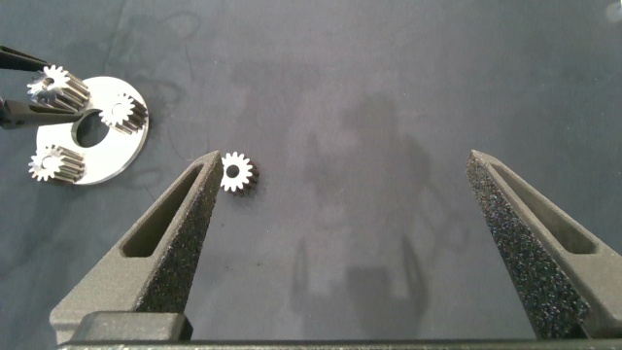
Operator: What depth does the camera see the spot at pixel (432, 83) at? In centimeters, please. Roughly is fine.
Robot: ~36cm.
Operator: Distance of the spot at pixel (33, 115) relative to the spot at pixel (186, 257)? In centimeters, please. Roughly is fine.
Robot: ~36cm.
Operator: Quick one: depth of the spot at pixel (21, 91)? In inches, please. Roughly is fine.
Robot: ~16in.
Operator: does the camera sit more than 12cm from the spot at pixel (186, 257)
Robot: No.
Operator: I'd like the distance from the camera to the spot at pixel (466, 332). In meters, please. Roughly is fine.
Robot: ~0.29m.
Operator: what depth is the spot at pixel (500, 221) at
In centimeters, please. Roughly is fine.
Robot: ~10cm.
